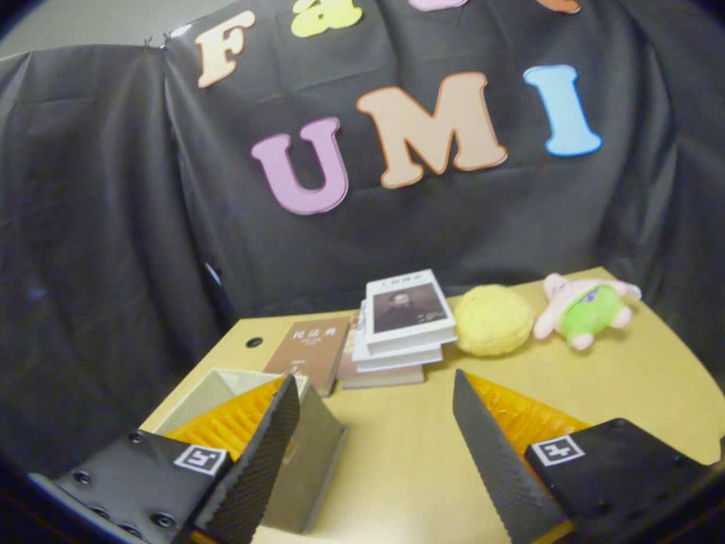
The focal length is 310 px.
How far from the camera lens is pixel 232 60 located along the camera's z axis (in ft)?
2.57

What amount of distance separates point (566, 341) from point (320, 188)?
0.82 m

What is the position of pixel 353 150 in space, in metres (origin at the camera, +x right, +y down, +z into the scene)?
(-0.031, -0.407, 0.849)

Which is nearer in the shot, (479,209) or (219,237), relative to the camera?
(479,209)

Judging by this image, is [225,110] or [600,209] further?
[225,110]

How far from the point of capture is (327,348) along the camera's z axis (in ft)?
2.23

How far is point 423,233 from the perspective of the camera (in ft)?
2.98

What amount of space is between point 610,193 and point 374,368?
845 millimetres

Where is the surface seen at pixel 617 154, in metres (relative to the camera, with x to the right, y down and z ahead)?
(0.738, -0.383, 0.606)

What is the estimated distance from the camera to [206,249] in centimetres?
109.6

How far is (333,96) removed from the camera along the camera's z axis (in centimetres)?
78.2

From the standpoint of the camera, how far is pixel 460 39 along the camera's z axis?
0.61 meters

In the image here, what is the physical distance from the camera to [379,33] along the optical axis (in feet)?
2.12

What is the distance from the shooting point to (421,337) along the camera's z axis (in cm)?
55.2

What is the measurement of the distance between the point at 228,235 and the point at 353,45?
863 mm

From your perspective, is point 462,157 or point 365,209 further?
point 365,209

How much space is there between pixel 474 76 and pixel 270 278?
1030 mm
